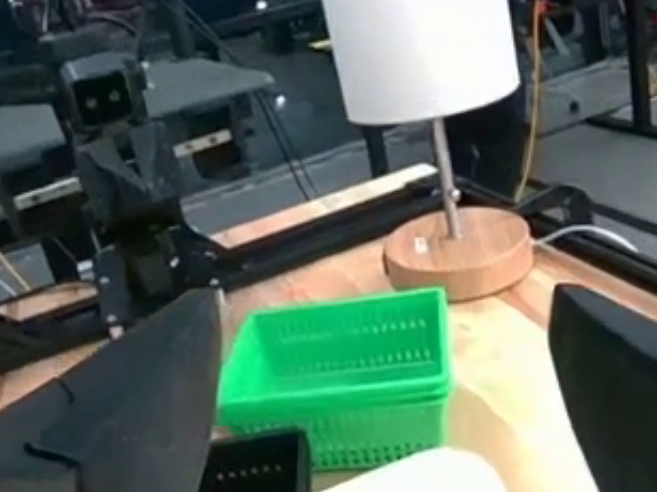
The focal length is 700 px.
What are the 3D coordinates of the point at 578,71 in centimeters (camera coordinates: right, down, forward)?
(155.8, -108.7, 424.4)

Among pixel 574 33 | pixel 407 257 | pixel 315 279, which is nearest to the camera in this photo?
pixel 407 257

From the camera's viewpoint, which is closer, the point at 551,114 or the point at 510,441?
the point at 510,441

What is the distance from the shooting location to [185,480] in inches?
3.46

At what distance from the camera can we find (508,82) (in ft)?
1.89

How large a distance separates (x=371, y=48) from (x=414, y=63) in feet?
0.12

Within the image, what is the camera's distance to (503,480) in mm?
432

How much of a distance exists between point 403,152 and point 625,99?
124.3 centimetres

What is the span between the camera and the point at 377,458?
447 millimetres

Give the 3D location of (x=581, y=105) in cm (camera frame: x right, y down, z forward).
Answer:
(137.4, -76.5, 372.6)

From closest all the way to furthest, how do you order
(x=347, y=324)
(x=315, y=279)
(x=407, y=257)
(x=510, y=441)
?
(x=510, y=441)
(x=347, y=324)
(x=407, y=257)
(x=315, y=279)

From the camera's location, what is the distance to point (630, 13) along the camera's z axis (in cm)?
316.8

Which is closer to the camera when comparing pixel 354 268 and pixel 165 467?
pixel 165 467

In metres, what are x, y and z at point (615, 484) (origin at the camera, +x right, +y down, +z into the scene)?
(0.036, 0.030, 0.089)

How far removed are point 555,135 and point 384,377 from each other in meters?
3.36

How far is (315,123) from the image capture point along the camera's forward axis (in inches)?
146.56

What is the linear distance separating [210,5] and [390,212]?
2.94m

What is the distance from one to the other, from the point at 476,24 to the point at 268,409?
33.6cm

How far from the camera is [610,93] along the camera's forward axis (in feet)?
12.40

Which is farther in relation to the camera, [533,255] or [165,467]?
[533,255]

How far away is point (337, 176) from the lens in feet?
11.24

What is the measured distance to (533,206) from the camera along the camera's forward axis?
0.71 meters

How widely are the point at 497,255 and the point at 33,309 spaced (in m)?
0.53
